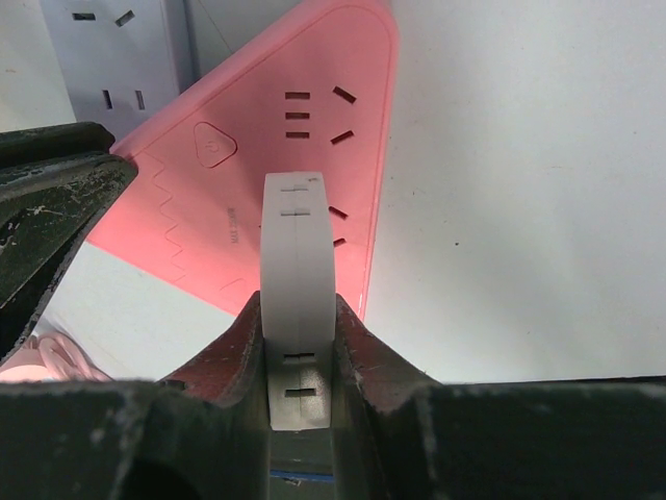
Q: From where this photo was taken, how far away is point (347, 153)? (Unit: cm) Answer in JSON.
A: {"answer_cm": 15}
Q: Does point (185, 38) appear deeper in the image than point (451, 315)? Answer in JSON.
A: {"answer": false}
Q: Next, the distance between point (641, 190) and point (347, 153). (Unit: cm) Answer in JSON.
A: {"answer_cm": 10}
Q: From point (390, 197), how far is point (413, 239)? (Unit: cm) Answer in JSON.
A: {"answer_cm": 2}
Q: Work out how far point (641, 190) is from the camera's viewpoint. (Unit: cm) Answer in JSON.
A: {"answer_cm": 16}
